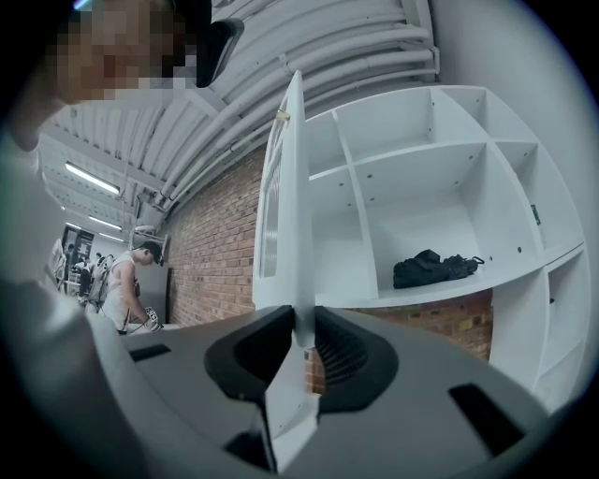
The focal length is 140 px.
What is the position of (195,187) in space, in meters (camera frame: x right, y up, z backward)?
(-1.620, 0.746, -1.770)

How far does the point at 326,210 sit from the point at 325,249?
5.88 inches

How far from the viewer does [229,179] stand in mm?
1294

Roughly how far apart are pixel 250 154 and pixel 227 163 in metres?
0.409

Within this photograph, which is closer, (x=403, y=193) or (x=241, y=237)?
(x=403, y=193)

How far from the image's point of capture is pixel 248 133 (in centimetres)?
105.9

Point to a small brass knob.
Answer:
[280,117]

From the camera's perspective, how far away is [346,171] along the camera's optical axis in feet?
1.109

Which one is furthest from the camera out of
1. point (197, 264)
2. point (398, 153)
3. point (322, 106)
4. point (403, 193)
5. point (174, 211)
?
point (174, 211)

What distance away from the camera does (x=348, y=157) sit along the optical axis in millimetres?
332

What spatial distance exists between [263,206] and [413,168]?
437 millimetres

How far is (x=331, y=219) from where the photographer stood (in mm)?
566

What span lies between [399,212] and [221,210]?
1.330 meters

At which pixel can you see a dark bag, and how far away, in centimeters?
(432, 268), 29.5 centimeters

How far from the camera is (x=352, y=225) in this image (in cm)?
52.0

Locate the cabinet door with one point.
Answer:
(291, 186)

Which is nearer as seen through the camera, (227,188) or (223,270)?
(223,270)

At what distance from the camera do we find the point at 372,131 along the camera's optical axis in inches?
18.90

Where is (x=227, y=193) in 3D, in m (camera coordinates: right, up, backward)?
(-0.706, 0.415, -1.216)

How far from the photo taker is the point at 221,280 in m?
0.926
